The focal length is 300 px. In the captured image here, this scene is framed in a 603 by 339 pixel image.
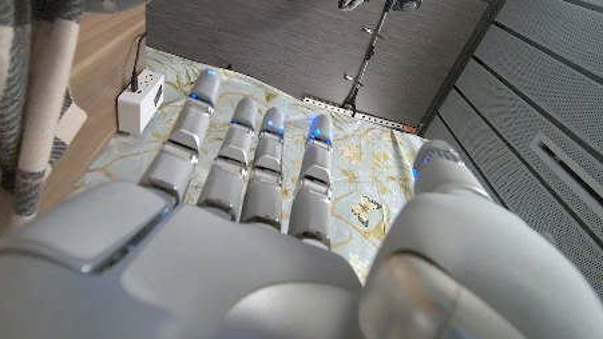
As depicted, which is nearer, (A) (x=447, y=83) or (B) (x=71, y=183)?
(B) (x=71, y=183)

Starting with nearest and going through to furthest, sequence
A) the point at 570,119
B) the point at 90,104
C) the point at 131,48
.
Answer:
the point at 90,104
the point at 131,48
the point at 570,119

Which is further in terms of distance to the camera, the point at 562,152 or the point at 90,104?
the point at 562,152

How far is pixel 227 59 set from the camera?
1.839 m

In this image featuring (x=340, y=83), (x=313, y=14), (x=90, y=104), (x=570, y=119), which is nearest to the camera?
(x=90, y=104)

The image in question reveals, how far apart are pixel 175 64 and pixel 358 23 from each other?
130.3 cm

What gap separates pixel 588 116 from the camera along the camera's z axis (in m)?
1.195

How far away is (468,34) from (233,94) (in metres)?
1.684

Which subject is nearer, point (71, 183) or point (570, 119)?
point (71, 183)

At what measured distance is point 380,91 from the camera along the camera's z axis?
79.66 inches

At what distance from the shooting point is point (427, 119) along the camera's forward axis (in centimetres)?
217.5

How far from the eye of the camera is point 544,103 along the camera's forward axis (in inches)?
54.31

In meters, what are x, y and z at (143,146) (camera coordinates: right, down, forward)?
(-0.323, -0.045, 0.590)

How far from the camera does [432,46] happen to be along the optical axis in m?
1.865

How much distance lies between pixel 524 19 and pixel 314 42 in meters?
1.108

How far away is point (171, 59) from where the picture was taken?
0.790 metres

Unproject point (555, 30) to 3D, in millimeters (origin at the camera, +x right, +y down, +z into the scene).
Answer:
(1164, -598, 1395)

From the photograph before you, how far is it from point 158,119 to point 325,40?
1386 mm

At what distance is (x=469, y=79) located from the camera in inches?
73.91

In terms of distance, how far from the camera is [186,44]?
177.1 centimetres

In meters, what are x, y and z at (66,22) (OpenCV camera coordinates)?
(-0.212, -0.123, 0.253)

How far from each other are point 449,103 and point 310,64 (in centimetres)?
96.7

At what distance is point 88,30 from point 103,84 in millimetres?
101
